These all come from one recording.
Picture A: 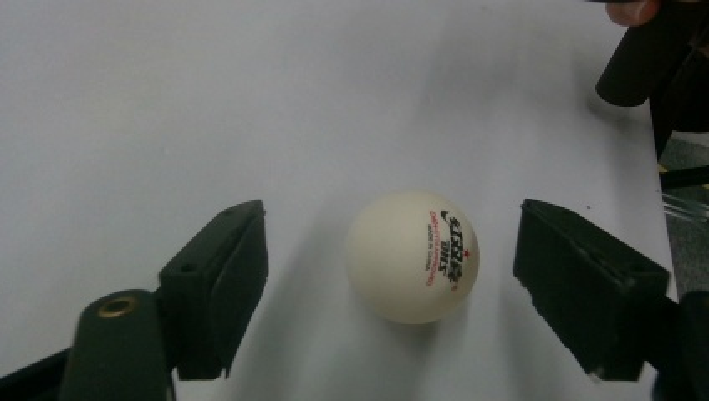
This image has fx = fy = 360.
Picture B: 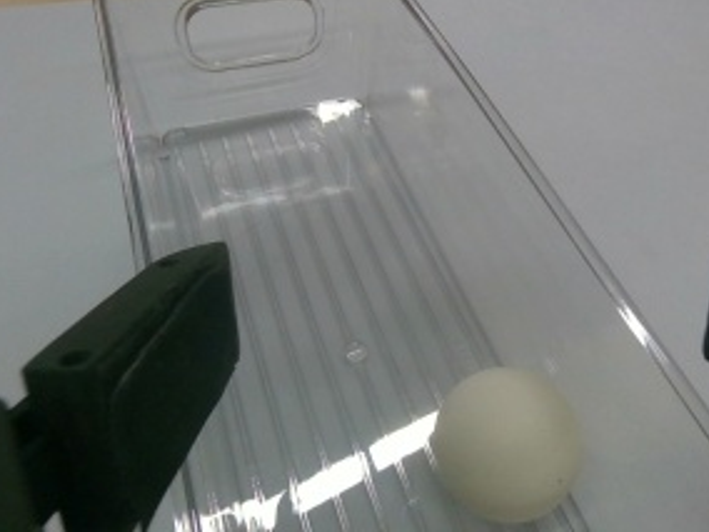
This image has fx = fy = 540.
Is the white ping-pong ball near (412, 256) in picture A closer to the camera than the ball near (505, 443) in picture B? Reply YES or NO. YES
